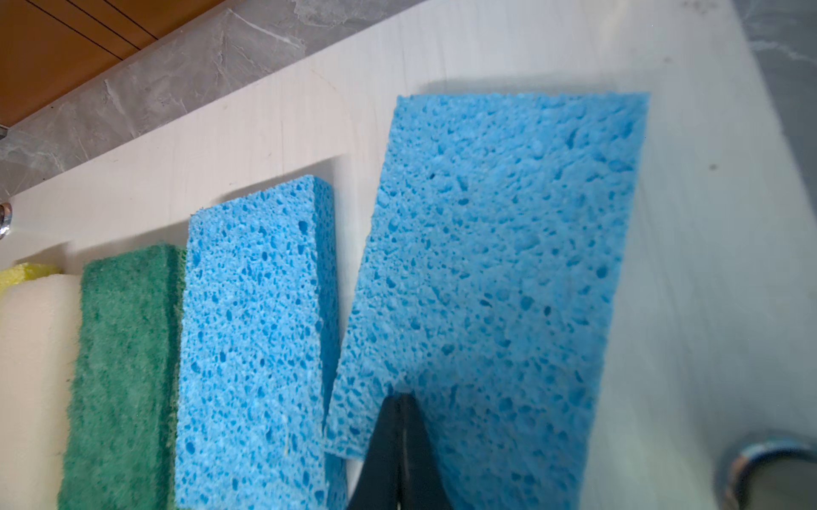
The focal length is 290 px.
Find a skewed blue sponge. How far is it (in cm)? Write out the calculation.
Position in the image: (483, 309)
Endpoints: (361, 267), (611, 313)
Span in the image = sqrt((611 - 361)**2 + (313 - 267)**2) = 254 px
Physical span ~ 8.0 cm
Depth = focal length * physical span / span in the image = 290 * 8.0 / 254 = 9.1 cm
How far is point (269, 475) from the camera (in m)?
0.112
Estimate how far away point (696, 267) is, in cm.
8.3
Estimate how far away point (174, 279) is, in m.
0.146
